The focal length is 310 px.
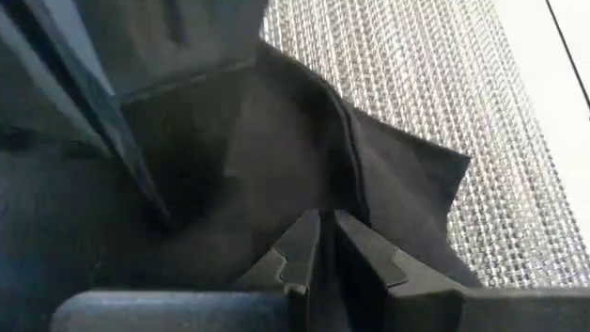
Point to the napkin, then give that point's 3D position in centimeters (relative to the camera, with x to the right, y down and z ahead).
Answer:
(326, 189), at (1.3, 1.0, 12.3)

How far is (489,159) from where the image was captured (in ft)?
0.578

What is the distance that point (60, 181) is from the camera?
0.093 metres

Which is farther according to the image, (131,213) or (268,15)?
(268,15)

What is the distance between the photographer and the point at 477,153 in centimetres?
17.4

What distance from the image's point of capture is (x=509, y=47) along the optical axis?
228 mm

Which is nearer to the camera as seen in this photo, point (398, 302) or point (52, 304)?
point (398, 302)

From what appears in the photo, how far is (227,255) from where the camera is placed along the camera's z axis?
102 millimetres

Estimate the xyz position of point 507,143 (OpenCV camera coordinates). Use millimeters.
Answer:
(134, -14, 188)

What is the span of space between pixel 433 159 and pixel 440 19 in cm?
11.6

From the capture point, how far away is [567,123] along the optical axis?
224 mm

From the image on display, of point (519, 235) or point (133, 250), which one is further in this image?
point (519, 235)

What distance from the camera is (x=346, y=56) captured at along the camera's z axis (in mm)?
160

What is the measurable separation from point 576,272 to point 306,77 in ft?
0.632

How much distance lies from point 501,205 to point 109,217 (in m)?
0.188

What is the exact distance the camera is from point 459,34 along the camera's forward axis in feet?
0.682

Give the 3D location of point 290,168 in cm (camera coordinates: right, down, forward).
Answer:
(-0.2, 0.1, 12.1)

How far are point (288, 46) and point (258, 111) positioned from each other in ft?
0.143
